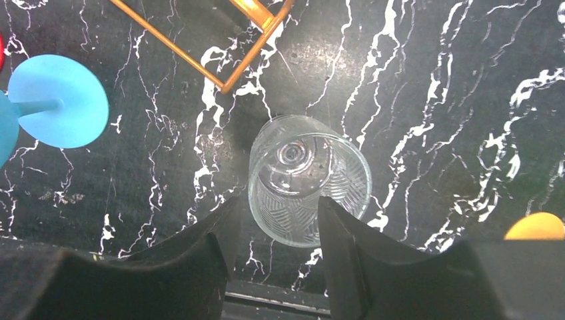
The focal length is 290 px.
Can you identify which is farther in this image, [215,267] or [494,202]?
[494,202]

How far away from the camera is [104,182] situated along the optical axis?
0.26 metres

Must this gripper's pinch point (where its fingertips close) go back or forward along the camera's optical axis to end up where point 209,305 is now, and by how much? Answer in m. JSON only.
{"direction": "back", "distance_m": 0.064}

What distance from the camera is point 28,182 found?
250 millimetres

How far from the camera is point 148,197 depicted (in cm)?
26.5

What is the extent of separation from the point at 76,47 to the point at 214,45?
10.7 centimetres

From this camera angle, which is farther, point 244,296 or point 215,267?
point 244,296

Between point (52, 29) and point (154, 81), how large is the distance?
0.08 meters

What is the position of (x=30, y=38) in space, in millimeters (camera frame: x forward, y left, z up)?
(219, 193, 95)

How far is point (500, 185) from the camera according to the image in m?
0.30

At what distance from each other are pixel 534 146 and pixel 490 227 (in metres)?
0.10

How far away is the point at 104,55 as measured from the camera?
22.7 centimetres

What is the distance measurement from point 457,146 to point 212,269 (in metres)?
0.28

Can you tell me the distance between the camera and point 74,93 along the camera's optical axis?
0.23 m

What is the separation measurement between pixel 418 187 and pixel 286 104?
6.21 inches

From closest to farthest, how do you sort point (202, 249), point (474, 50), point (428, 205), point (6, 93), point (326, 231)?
point (202, 249)
point (326, 231)
point (6, 93)
point (474, 50)
point (428, 205)

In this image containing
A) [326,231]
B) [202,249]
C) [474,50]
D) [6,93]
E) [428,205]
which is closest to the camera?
[202,249]

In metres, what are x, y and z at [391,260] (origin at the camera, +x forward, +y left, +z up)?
(0.061, -0.023, -0.021)

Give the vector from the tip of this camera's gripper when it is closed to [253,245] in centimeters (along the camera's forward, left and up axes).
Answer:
(14.2, 2.2, -6.6)

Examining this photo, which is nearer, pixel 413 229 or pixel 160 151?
pixel 160 151

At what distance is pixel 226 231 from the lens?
110 mm

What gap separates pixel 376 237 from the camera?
8.7 cm

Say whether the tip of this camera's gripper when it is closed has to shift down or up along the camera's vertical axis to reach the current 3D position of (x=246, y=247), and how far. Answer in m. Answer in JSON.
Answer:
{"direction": "down", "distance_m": 0.068}

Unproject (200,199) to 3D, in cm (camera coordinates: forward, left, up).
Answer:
(27.1, 7.8, -3.4)

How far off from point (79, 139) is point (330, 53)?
0.735 feet

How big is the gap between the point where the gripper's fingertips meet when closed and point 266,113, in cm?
12.2

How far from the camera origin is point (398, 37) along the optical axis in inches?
9.68
